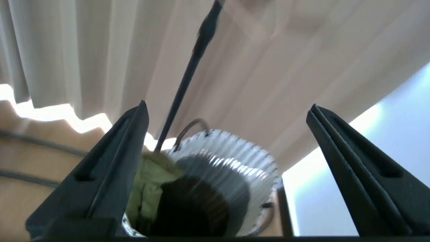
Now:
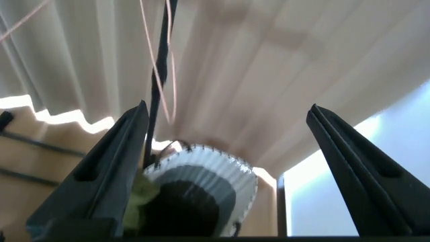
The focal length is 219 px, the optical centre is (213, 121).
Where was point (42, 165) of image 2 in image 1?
[24, 162]
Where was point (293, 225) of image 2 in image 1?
[299, 225]
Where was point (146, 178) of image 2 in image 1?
[169, 157]
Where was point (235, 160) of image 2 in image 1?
[253, 145]
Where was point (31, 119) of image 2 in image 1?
[10, 111]
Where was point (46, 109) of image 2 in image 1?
[30, 101]
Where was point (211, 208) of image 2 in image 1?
[219, 205]
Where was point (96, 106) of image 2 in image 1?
[90, 101]
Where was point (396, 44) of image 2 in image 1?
[393, 35]
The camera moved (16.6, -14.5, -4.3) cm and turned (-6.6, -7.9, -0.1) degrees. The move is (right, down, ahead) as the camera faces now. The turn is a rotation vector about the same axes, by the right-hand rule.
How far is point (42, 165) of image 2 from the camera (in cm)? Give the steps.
Match in image 1: (24, 162)
Lens distortion: small
With the camera's turn undone = (24, 162) rotated by (6.6, 7.9, 0.1) degrees = (73, 133)
Disparity in y = 133 - 165 = -32 px
Pixels from centre = 133 - 121 = 12 px
Depth = (focal length * move down - pixels from centre * move ahead) / disparity = (219 * (-14.5) - 12 * (-4.3)) / (-32) = (-3175.5 - (-51.6)) / (-32) = -3123.9 / (-32) = 97.6 cm
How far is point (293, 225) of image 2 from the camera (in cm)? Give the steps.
Match in image 1: (299, 225)
Lens distortion: small
With the camera's turn undone = (299, 225) rotated by (6.6, 7.9, 0.1) degrees = (331, 201)
Disparity in x = 331 - 293 = 38 px
Pixels from centre = 331 - 213 = 118 px
Depth = (focal length * move right - pixels from centre * move ahead) / disparity = (219 * 16.6 - 118 * (-4.3)) / 38 = (3635.4 - (-507.4)) / 38 = 4142.8 / 38 = 109.0 cm
